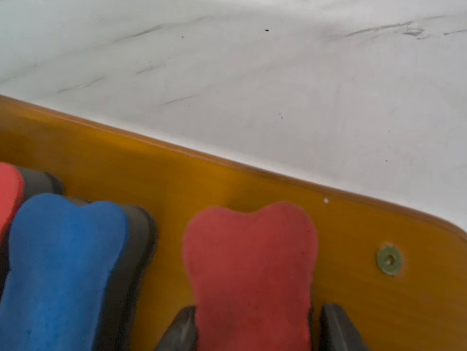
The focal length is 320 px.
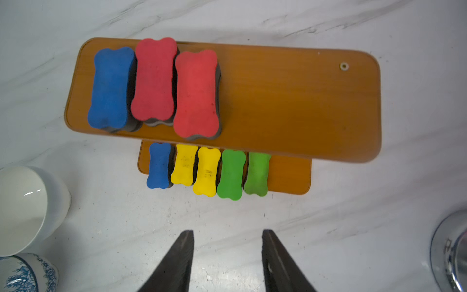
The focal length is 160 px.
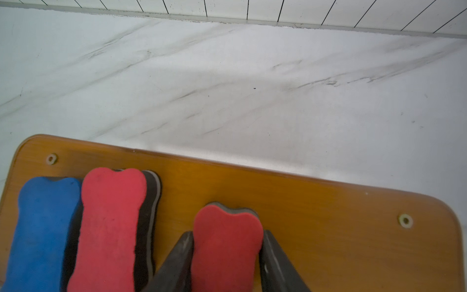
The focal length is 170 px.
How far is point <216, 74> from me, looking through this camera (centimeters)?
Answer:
approx. 28.5cm
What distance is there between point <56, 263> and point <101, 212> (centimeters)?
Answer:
approx. 3.2cm
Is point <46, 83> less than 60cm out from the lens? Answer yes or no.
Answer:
yes
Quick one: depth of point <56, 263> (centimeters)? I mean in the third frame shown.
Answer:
approx. 8.1cm
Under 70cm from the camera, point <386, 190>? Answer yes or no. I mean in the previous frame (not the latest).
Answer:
yes
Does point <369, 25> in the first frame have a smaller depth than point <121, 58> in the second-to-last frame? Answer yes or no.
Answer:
no
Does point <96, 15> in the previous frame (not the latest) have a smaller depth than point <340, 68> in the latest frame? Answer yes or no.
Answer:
no
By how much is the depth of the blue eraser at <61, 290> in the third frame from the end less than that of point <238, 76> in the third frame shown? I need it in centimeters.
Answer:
18.7cm
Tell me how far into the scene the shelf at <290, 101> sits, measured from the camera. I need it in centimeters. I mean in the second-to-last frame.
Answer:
approx. 15.0cm
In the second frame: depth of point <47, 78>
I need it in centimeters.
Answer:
approx. 34.5cm
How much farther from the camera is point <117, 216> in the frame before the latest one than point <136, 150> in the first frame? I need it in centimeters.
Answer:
16.7cm
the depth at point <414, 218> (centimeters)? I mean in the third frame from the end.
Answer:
approx. 9.9cm
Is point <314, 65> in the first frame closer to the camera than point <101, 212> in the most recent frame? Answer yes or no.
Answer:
no
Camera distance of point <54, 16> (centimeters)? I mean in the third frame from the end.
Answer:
approx. 32.1cm
